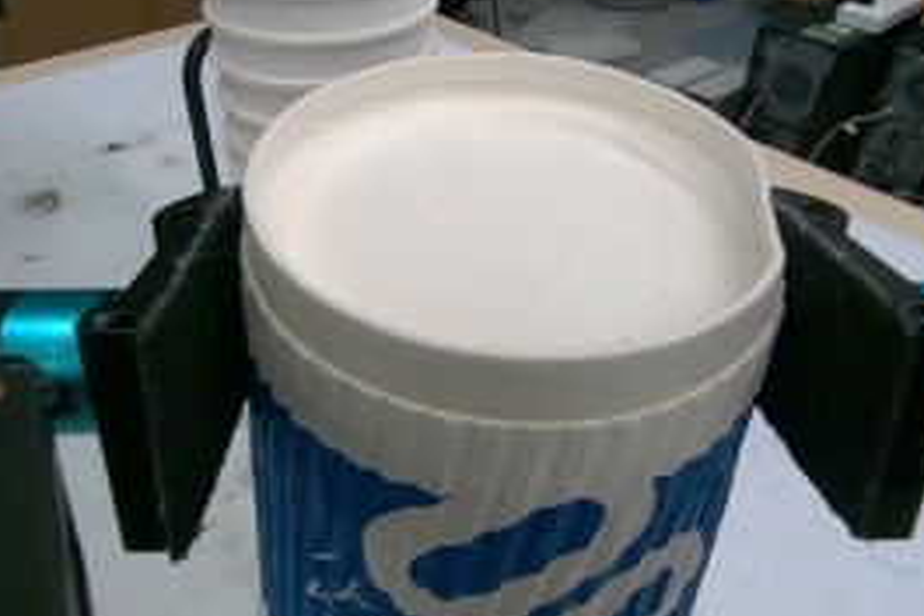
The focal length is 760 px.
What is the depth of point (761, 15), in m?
2.604
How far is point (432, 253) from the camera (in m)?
0.080
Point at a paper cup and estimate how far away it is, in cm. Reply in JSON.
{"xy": [509, 253], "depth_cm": 8.1}
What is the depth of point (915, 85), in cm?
149.9
